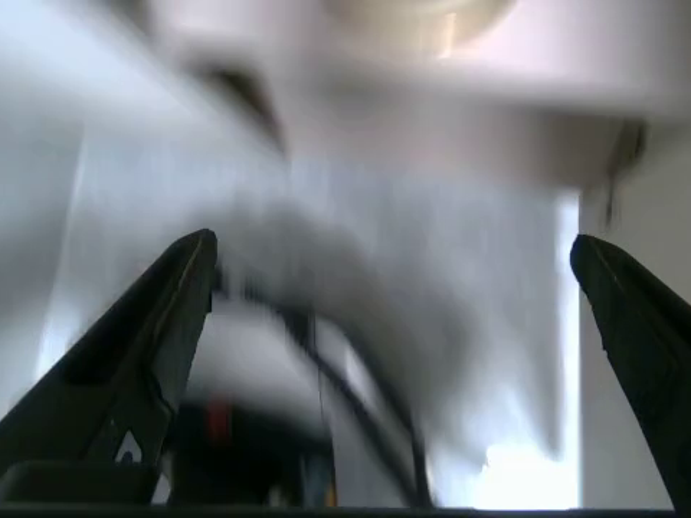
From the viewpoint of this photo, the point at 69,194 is 86.8 centimetres away.
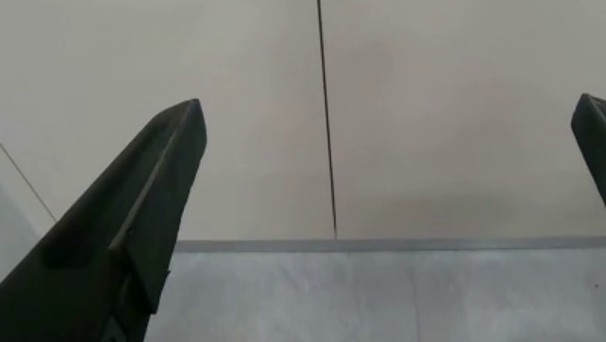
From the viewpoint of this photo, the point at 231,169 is 63.9 centimetres away.
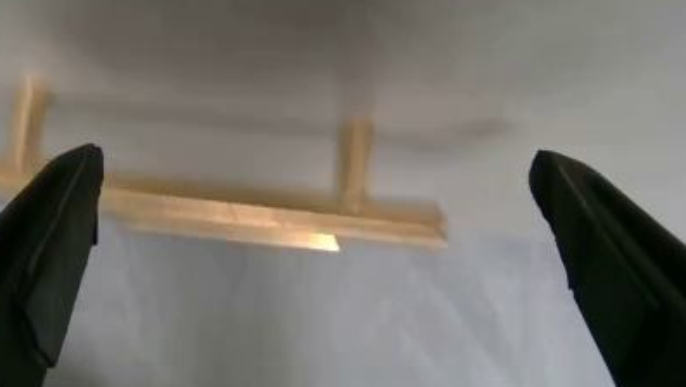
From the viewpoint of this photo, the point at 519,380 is 61.4 centimetres away.
